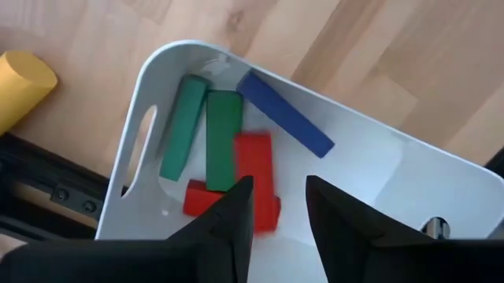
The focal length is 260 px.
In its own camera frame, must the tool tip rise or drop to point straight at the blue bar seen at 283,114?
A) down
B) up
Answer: B
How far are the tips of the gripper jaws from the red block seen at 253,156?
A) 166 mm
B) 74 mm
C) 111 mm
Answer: B
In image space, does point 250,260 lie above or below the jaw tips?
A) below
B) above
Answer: A
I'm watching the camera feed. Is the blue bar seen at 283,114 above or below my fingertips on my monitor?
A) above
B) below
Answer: A
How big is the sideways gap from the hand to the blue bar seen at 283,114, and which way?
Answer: right 9 mm
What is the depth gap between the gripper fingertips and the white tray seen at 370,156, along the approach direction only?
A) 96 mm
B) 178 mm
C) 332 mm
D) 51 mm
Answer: A
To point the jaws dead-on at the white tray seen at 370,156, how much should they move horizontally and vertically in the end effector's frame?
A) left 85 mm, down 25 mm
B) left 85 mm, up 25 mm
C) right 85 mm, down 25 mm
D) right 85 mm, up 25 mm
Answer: C
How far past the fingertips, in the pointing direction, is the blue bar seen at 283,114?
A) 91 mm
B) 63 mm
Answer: B
